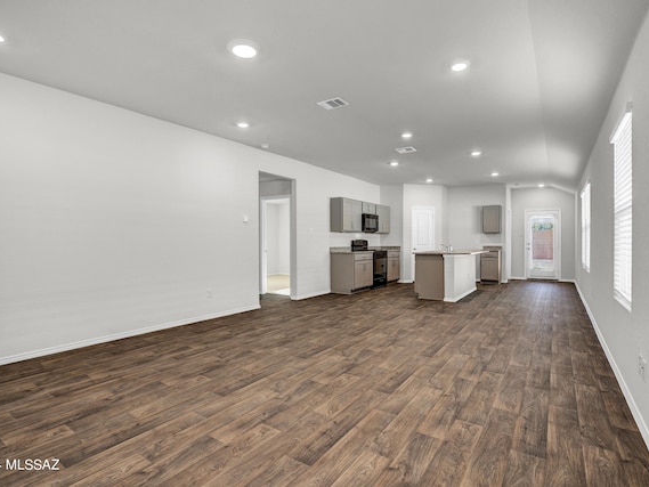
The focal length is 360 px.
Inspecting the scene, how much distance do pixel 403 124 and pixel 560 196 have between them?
7624 millimetres

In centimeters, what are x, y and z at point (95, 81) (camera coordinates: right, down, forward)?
(-227, -160, 353)

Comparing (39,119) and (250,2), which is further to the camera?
(39,119)

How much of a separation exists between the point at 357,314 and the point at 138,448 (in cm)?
393

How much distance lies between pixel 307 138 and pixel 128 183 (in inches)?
101

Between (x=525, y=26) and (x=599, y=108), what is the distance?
1.94m

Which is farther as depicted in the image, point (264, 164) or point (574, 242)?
point (574, 242)

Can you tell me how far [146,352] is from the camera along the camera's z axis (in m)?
3.70

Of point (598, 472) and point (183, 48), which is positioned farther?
point (183, 48)

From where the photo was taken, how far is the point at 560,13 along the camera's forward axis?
2.27 meters

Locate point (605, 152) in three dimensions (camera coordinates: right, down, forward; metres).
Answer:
(3.07, -1.00, 3.90)

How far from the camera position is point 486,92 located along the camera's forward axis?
12.1ft

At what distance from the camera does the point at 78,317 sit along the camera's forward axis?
387 centimetres

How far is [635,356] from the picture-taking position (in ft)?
7.81

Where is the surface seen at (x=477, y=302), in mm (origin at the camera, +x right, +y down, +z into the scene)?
(2786, 1080, 6504)

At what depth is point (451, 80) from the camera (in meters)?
3.43

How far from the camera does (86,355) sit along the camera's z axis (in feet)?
11.9

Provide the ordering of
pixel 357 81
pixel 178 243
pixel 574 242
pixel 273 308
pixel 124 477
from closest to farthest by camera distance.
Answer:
pixel 124 477, pixel 357 81, pixel 178 243, pixel 273 308, pixel 574 242

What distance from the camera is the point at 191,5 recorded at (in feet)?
7.79

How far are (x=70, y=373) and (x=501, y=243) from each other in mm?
9905

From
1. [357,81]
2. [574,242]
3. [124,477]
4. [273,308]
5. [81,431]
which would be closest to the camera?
[124,477]

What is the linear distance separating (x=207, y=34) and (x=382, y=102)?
2005mm

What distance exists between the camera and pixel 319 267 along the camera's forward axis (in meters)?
7.65
